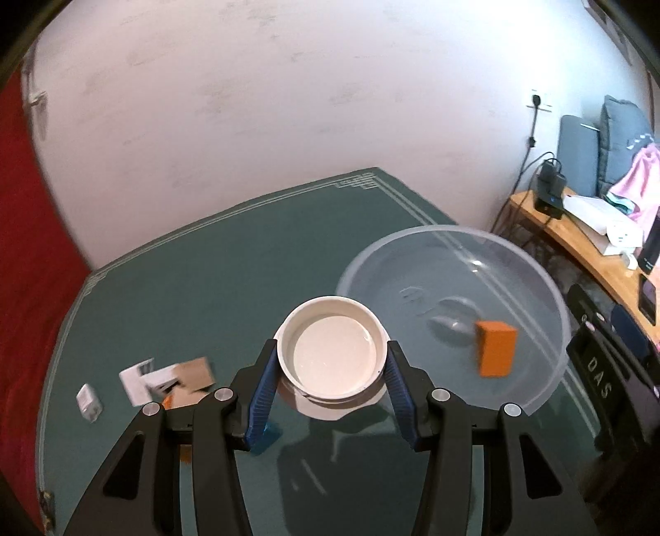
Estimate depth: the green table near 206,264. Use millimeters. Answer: roughly 352 millimeters
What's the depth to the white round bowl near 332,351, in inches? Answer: roughly 4.6 inches
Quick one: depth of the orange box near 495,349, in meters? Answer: roughly 0.169 meters
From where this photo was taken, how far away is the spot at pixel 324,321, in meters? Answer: roughly 0.124 meters
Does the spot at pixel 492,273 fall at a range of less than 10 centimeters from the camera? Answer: no
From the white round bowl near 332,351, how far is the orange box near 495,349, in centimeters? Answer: roughly 14.5 centimeters
